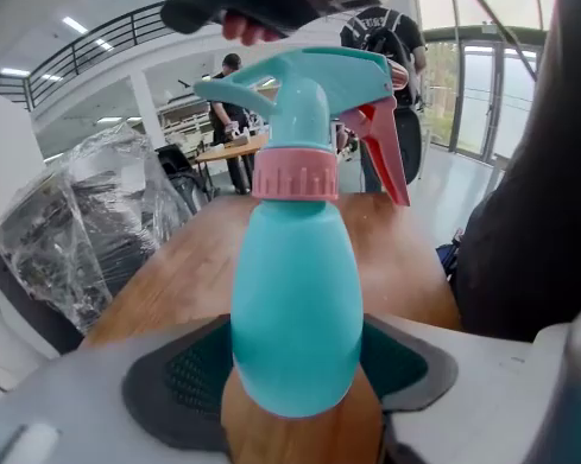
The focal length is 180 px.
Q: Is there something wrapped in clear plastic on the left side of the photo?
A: Yes, there is.
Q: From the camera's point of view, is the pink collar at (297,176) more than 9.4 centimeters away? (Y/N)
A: N
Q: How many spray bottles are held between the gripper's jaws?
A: There is one spray bottle between the jaws.
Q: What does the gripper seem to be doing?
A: Gripping a spray bottle
